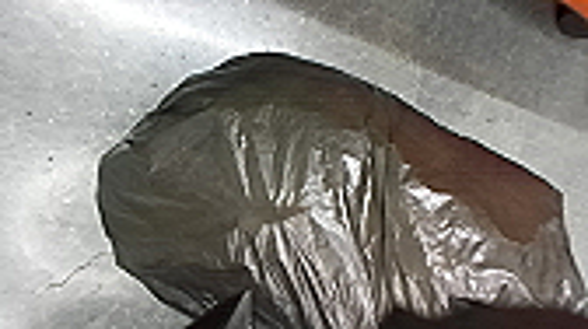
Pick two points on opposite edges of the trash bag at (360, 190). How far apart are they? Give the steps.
Physical span ≈ 33.2 cm
Endpoints: (99, 190), (554, 190)
Apparent span = 554 − 99 = 455 px
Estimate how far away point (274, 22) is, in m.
0.384
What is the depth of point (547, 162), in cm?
67.9
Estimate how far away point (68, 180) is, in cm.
32.3
